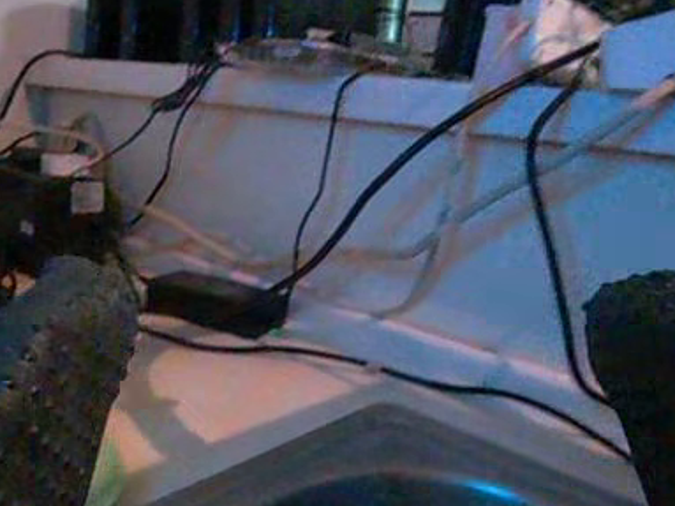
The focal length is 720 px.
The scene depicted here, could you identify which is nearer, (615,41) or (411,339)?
(615,41)

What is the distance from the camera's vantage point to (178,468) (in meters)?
0.415

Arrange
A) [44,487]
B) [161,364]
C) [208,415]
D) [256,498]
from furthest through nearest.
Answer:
[161,364] > [208,415] > [256,498] > [44,487]

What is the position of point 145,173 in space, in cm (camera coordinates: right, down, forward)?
(-21.3, -8.7, 77.7)

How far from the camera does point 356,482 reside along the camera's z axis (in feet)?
1.420

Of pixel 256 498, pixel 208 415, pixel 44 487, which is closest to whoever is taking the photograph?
pixel 44 487

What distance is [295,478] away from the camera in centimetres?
42.1

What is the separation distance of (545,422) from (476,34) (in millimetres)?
308

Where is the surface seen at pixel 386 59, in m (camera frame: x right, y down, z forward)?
(0.041, -0.161, 0.587)

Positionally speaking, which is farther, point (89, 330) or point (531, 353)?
point (531, 353)

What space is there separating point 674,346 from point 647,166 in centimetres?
40.3

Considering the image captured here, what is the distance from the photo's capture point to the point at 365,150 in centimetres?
57.8

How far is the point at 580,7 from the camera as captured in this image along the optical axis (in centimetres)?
51.1

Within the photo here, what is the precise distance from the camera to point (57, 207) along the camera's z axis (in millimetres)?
740

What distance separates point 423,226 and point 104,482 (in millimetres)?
300

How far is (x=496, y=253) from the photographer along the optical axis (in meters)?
0.522

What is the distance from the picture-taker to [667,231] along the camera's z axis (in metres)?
0.449

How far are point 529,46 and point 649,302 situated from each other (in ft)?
1.441

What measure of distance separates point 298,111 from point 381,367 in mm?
229

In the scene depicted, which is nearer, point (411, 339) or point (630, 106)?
point (630, 106)

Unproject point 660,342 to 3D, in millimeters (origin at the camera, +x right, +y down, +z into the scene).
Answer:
(39, 11, 88)

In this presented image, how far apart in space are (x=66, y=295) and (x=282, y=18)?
664 millimetres

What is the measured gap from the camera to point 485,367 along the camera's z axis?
538mm
